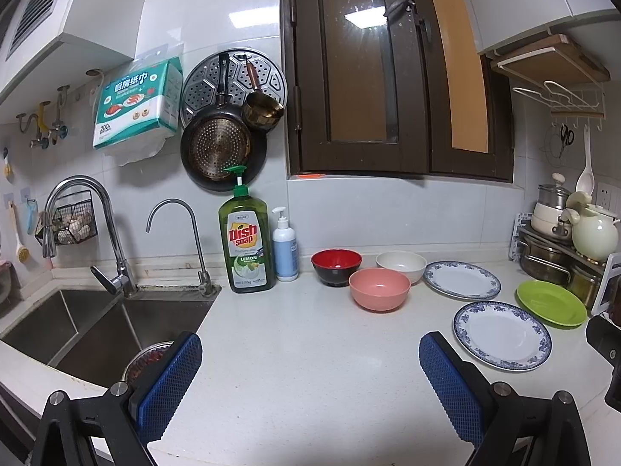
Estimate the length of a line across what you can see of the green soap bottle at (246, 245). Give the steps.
Actual size: about 29.1 cm
Endpoints: (238, 165), (252, 292)
Size in pixels = sqrt((252 - 238)^2 + (292 - 165)^2) = 128 px
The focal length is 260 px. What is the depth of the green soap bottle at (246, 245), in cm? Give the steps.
Distance = focal length * actual size / size in pixels = 260 * 29.1 / 128 = 59.1 cm
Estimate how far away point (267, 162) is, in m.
0.614
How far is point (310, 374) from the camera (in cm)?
36.4
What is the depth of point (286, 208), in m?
0.659
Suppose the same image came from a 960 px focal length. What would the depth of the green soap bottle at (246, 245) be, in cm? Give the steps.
Distance = focal length * actual size / size in pixels = 960 * 29.1 / 128 = 218.2 cm
